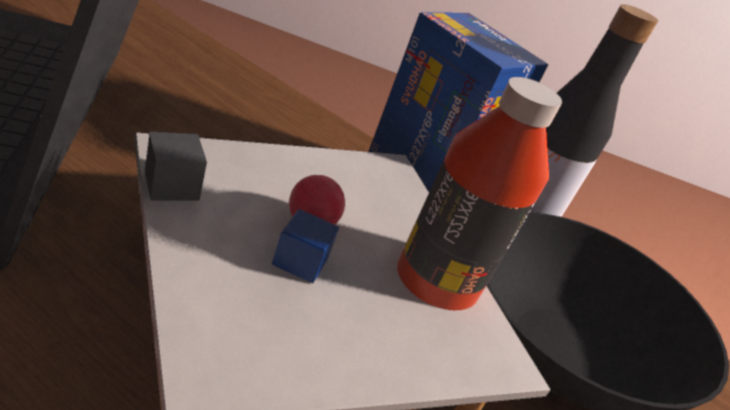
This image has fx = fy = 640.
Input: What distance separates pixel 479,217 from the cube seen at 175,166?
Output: 18.3 cm
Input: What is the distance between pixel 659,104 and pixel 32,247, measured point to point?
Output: 245.5 cm
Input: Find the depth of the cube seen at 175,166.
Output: 38.7 cm
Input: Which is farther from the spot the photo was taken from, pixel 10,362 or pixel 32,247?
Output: pixel 32,247
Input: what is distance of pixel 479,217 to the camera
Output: 36.0 cm
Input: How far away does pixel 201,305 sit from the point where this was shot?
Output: 34.2 cm
